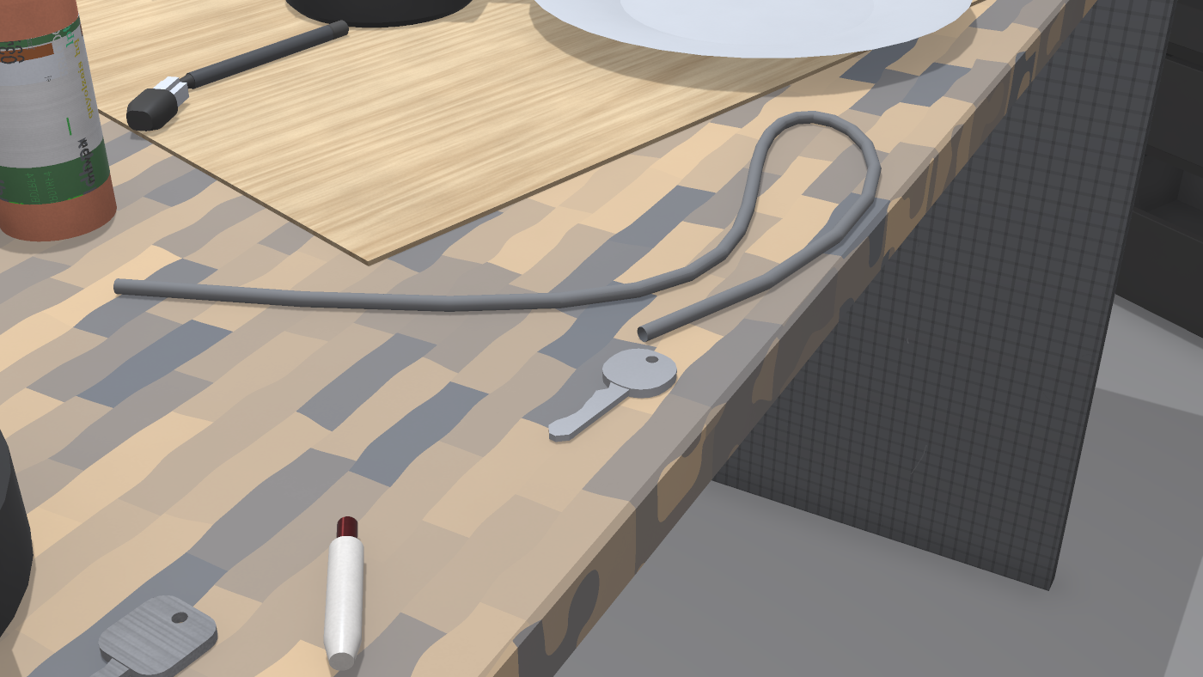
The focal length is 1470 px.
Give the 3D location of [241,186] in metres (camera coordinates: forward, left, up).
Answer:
(0.566, 0.138, 0.058)

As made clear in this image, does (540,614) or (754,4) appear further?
(754,4)

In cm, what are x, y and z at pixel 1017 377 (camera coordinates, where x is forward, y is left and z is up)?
(123.9, -35.0, -3.3)

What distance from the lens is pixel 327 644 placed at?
13.71 inches

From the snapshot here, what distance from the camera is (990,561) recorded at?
1.343 metres

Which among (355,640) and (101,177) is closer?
(355,640)

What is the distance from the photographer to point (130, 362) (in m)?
0.464

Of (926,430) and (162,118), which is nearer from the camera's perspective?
(162,118)

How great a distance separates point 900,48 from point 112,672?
48.2 cm

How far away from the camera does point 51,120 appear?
511 mm

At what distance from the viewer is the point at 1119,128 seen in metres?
1.096

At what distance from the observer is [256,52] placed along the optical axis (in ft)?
2.184

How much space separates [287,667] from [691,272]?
211mm

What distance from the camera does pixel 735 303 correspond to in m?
0.494

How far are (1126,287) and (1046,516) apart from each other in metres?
0.530

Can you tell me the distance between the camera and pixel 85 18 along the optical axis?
2.376 feet

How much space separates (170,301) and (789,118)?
0.867 feet

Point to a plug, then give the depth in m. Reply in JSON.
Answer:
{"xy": [344, 596], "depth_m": 0.359}
